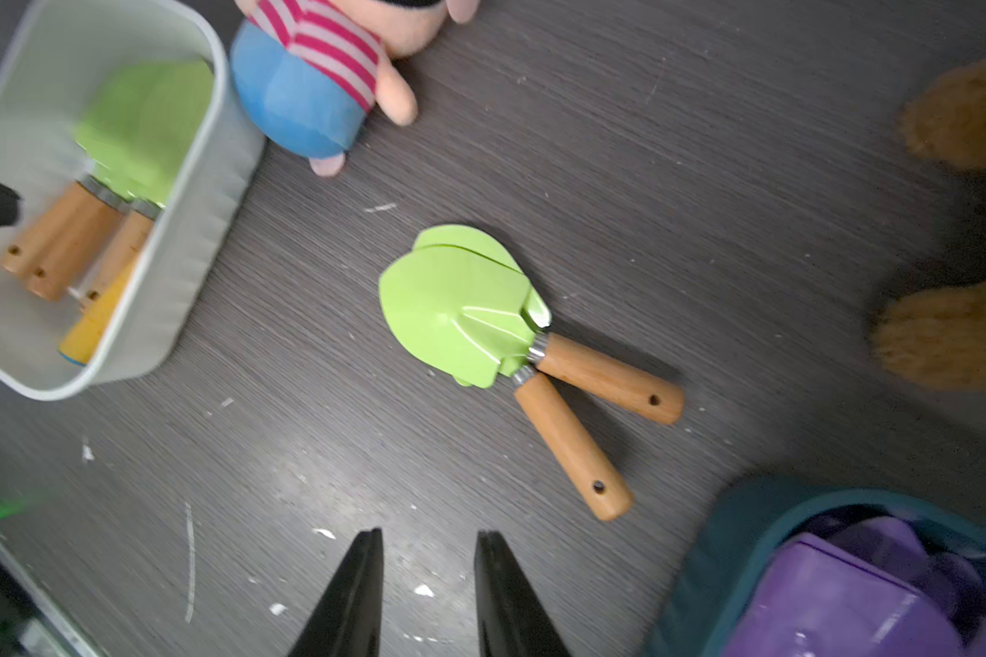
To aim the TCP right at the white tray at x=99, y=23, is that up or down in the image? Use a full sentence. Answer: In the wrist camera image, pointing straight at the white tray requires the gripper to move up.
If we only count the gripper's forward direction, how far is the white tray from the fingertips? Use a full sentence. Answer: The white tray lies ahead of the gripper tips, along the gripper axis, by 26.8 cm.
How far is the white tray displaced sideways from the gripper fingers? Use a full sentence. Answer: Seen from the wrist camera, the white tray is offset from the fingertips by 23.8 cm to the left.
